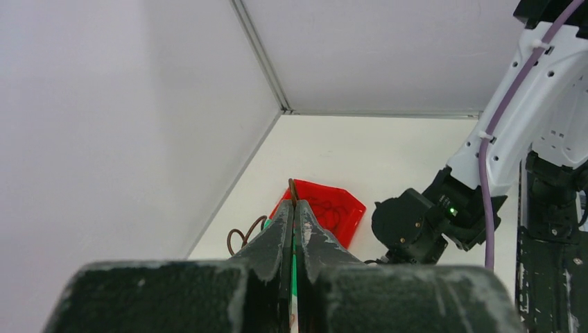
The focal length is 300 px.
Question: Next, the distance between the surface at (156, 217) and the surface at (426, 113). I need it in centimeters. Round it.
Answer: The distance is about 80cm.

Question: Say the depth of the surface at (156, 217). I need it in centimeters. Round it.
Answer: Somewhere near 72cm.

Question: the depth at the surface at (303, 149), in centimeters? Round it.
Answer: Looks like 91cm.

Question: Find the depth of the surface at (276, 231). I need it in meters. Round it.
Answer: Depth: 0.10m.

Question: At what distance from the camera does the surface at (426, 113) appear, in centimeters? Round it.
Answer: Roughly 89cm from the viewpoint.

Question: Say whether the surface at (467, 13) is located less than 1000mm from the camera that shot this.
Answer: Yes.

